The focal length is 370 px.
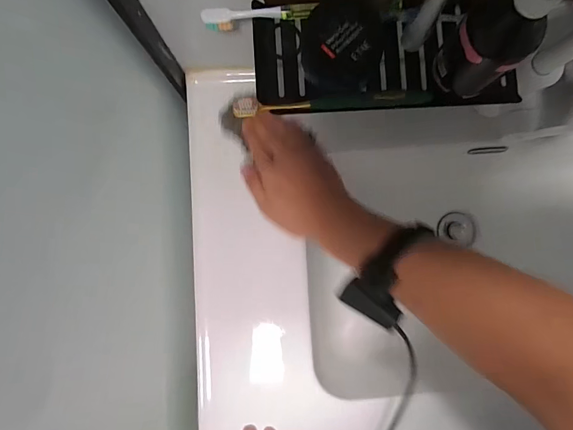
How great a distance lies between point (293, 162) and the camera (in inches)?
16.99

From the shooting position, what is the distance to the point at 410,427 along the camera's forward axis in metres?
0.427

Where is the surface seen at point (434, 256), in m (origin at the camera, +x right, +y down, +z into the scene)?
(0.131, 0.037, 0.319)

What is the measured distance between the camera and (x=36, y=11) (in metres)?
0.347

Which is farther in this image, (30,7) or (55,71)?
(55,71)

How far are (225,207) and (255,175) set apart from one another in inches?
2.86

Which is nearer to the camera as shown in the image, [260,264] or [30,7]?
[30,7]

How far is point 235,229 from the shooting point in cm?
47.7

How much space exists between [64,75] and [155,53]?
91 millimetres

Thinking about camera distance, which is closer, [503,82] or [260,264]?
[503,82]

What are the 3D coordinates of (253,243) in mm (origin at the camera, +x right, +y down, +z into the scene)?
(-41, 37, 477)

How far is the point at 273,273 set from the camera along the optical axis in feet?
1.570

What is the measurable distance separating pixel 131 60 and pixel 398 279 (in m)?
0.376

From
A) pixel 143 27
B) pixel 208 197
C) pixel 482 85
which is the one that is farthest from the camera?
pixel 208 197

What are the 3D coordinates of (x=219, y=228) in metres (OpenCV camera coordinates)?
(-0.085, 0.018, 0.476)

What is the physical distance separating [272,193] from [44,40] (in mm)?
261

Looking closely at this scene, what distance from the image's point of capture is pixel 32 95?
37.2 cm

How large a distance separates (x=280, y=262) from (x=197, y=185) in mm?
144

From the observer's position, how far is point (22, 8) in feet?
1.106

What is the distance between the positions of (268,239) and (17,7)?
0.328 metres

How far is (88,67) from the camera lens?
1.327 ft

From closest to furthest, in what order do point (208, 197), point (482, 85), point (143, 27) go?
point (482, 85), point (143, 27), point (208, 197)

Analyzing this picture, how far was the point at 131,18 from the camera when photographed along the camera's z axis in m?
0.348
